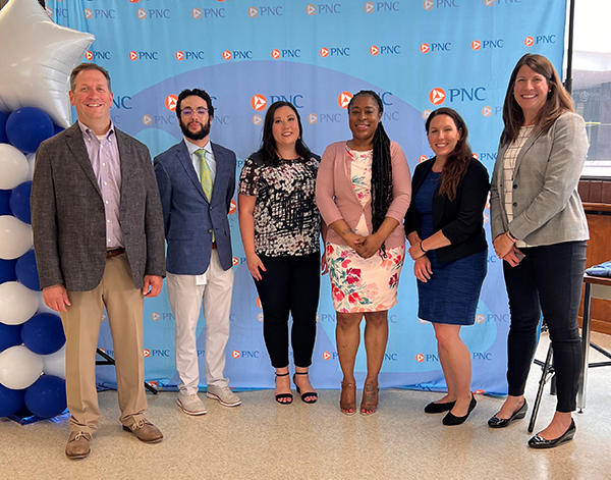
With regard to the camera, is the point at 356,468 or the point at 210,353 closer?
the point at 356,468

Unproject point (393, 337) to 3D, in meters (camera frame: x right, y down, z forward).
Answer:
(0.56, 0.62, 3.29)

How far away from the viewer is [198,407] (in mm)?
2848

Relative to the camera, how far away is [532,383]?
320cm

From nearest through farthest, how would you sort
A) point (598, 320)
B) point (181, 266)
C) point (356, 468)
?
point (356, 468) < point (181, 266) < point (598, 320)

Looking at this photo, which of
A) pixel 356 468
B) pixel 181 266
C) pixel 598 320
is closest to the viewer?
pixel 356 468

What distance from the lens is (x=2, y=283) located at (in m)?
2.63

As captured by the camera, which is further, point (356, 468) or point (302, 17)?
point (302, 17)

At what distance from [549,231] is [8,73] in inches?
103

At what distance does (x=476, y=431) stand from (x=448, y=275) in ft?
2.59

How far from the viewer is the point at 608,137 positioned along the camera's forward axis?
4.16 metres

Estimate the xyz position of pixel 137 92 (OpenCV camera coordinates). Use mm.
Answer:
(-1021, -900, 3184)

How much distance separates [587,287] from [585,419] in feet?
2.25

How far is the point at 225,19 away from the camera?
3117 mm

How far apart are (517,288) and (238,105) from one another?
189cm

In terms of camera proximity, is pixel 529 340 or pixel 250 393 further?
pixel 250 393

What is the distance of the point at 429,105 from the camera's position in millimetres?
3094

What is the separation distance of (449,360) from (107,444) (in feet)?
5.66

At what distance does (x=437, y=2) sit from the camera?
301 centimetres

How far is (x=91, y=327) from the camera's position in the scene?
238 cm

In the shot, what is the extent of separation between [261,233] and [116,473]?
1318mm

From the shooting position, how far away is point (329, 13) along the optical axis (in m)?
3.08

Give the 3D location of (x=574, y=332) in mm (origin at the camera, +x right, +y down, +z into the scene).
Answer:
(1206, 415, 2338)
